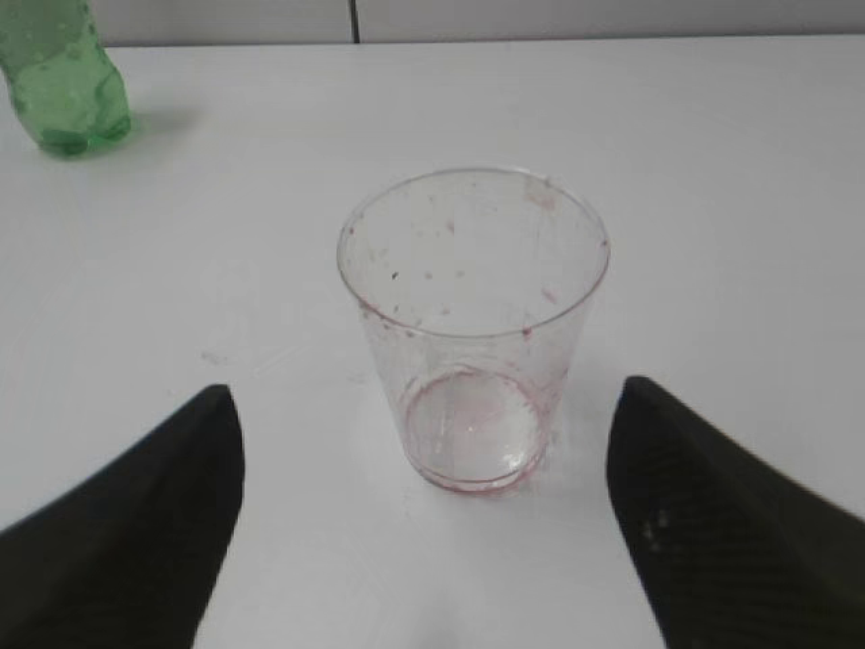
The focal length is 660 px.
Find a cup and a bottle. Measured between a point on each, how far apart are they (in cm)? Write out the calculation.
Cup: pixel (473, 269), depth ≈ 23.0 cm
Bottle: pixel (68, 93), depth ≈ 35.6 cm
Gap across the image ≈ 23.1 cm
Depth gap = 35.6 − 23.0 = 12.6 cm
Total distance = √(gap across the image² + depth gap²) = √(23.1² + 12.6²) = 26.3 cm
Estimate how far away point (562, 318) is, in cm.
15.9
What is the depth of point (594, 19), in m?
0.448
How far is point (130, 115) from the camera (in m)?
0.409
